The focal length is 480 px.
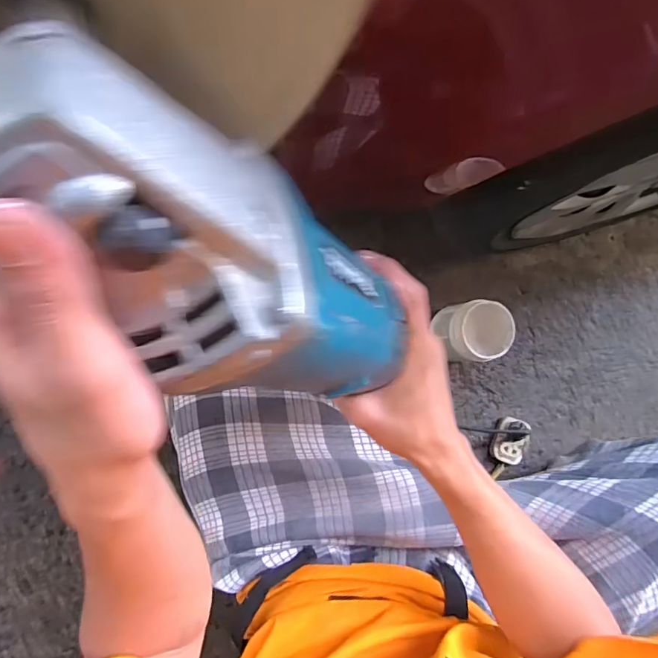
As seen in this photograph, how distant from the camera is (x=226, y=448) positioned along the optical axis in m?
0.53

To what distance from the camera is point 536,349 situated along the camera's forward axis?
2.876ft

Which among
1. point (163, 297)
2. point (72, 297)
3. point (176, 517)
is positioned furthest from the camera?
point (176, 517)

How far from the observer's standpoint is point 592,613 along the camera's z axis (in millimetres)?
349

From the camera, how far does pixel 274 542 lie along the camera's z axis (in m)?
0.51

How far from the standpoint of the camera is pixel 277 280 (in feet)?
0.57

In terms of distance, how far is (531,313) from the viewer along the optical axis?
2.895 ft

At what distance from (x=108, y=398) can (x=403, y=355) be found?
0.632ft

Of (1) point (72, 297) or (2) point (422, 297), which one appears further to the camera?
(2) point (422, 297)

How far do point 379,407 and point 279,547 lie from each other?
0.27 m

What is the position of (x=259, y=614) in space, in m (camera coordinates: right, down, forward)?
(-0.072, 0.294, 0.474)

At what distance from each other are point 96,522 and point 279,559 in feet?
1.12

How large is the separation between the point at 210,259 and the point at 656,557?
52.7 centimetres

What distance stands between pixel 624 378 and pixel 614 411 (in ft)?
0.23

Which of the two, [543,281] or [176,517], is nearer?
[176,517]

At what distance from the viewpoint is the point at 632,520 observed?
463mm

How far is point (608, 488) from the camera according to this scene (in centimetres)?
48.5

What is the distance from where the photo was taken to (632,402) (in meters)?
0.89

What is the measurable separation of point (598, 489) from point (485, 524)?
8.71 inches

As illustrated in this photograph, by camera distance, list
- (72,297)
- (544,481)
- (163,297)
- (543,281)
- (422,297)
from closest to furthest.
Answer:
(72,297)
(163,297)
(422,297)
(544,481)
(543,281)

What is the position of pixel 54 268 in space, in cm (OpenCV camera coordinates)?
(-7.5, -1.6, 13.5)

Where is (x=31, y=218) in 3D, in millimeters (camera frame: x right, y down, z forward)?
(-75, -27, 125)
